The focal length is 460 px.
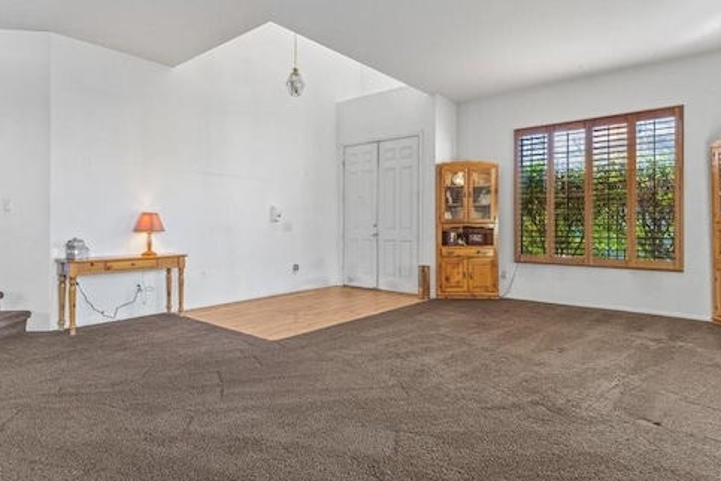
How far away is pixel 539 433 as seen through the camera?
2413 millimetres

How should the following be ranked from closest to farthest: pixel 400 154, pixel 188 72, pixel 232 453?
pixel 232 453
pixel 188 72
pixel 400 154

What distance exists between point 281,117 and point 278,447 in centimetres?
563

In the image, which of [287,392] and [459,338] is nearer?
[287,392]

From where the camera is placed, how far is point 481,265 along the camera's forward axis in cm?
661

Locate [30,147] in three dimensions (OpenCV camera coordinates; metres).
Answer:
(-3.39, -0.96, 4.61)

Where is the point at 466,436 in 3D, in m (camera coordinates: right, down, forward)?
(0.54, 1.01, 2.37)

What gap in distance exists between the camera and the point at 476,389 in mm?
3049

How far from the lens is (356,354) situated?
3.81 meters

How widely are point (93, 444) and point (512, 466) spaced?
202 centimetres

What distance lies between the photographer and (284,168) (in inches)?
277

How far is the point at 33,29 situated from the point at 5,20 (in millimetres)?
241

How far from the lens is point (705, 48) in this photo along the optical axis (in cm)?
512

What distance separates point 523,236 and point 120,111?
5.43 metres

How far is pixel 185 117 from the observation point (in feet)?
18.8

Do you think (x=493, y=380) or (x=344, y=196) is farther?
(x=344, y=196)

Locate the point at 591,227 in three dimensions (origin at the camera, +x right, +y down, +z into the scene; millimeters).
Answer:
(2979, -162, 6024)

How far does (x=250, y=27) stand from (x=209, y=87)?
176cm

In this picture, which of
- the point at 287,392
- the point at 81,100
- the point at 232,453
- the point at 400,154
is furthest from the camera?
the point at 400,154

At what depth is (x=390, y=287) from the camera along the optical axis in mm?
7372

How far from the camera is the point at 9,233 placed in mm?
4618

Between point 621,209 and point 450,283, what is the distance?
2.34m

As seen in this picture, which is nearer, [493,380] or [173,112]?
[493,380]
